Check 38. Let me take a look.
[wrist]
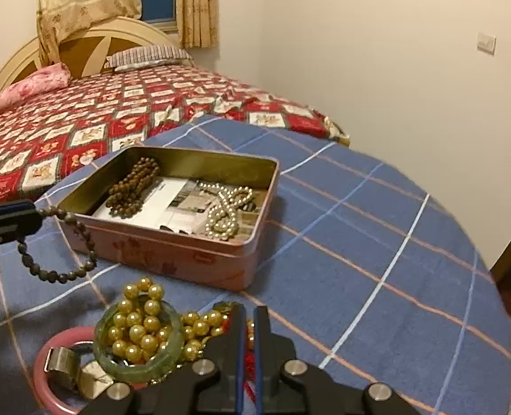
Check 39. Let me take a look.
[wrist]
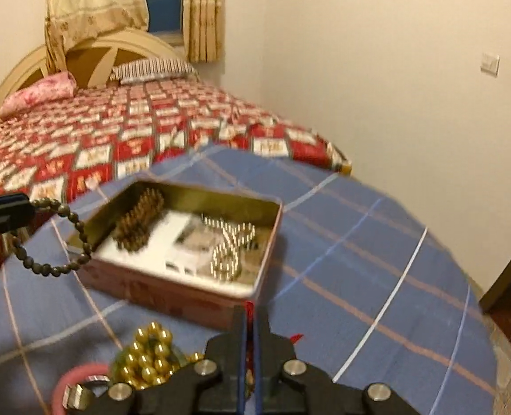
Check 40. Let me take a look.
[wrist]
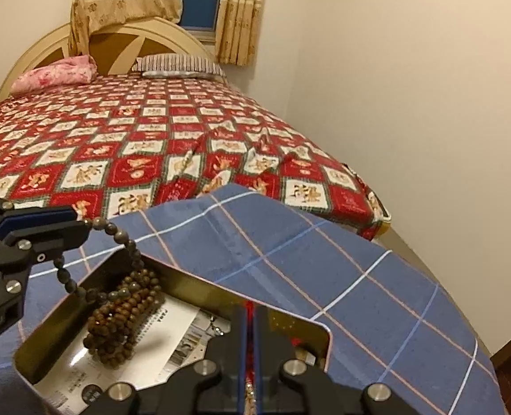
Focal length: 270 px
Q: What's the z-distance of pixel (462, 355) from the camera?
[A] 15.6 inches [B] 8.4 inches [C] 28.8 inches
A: [B]
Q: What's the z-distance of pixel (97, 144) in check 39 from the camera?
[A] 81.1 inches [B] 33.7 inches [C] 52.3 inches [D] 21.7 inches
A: [D]
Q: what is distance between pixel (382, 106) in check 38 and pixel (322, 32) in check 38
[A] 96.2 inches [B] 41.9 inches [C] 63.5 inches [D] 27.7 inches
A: [D]
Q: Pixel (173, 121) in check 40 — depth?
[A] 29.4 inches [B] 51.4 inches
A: [A]
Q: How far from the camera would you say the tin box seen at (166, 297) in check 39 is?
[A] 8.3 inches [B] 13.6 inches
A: [A]
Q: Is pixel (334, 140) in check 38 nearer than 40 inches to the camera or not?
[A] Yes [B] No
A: [A]
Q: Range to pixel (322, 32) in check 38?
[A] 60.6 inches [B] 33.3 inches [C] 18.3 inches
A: [A]
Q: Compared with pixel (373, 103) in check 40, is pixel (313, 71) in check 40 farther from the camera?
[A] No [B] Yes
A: [B]
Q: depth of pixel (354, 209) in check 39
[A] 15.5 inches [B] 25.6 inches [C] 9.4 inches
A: [A]
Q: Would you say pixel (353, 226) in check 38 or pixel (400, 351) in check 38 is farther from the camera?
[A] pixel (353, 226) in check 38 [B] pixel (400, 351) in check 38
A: [A]
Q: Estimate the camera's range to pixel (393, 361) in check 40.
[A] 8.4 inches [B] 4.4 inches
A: [A]
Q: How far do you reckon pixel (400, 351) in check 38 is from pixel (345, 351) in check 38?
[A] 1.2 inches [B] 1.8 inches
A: [B]
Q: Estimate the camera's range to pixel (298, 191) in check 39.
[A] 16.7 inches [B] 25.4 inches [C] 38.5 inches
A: [A]
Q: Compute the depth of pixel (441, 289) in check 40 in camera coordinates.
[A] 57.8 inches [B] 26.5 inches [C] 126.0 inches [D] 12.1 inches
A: [D]
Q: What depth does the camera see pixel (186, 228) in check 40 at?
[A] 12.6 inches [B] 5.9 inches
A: [A]
